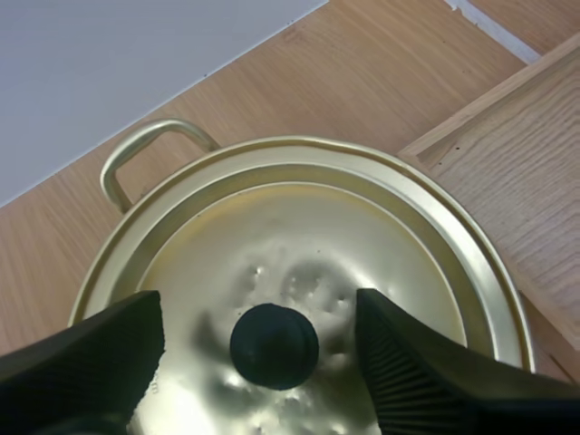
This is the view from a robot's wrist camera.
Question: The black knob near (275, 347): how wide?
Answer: 30 millimetres wide.

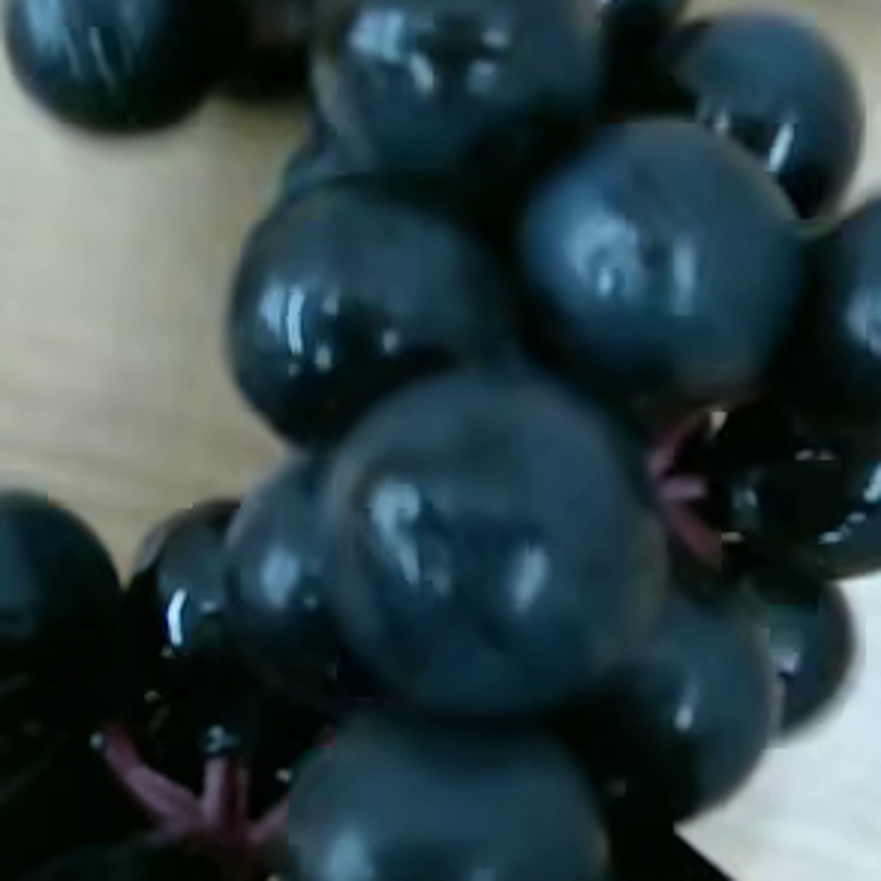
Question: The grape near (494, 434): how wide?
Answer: 25 millimetres wide.

